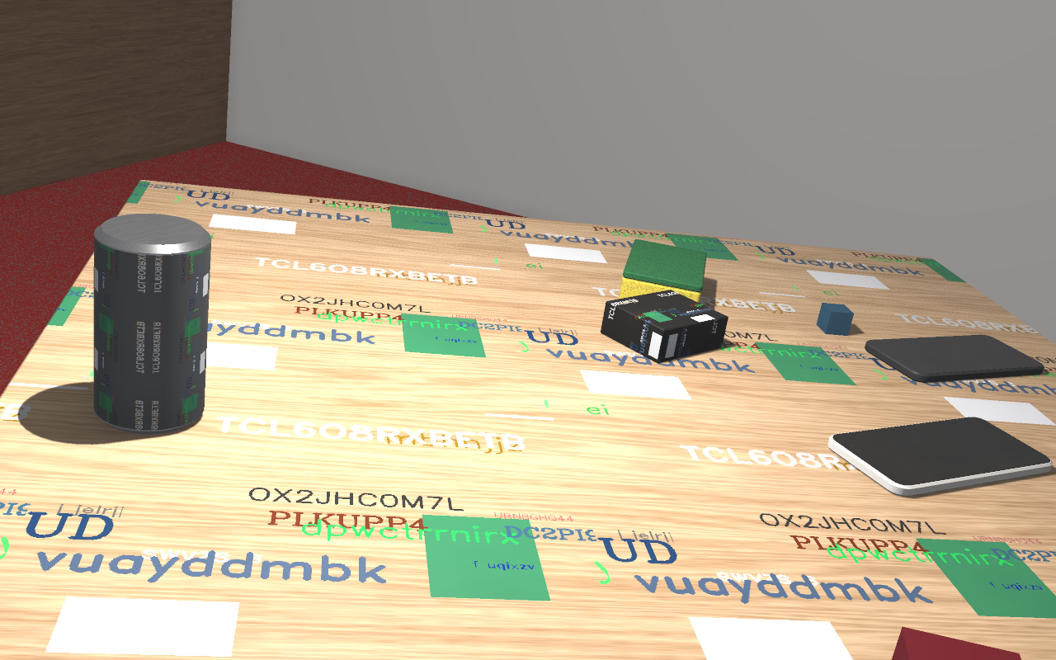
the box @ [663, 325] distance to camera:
90.5 cm
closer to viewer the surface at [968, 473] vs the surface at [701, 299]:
The surface at [968, 473]
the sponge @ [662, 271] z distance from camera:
101.9 cm
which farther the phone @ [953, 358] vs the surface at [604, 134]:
The surface at [604, 134]
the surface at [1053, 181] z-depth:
356.8 cm
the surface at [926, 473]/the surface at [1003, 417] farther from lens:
The surface at [1003, 417]
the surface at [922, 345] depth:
101.5 cm
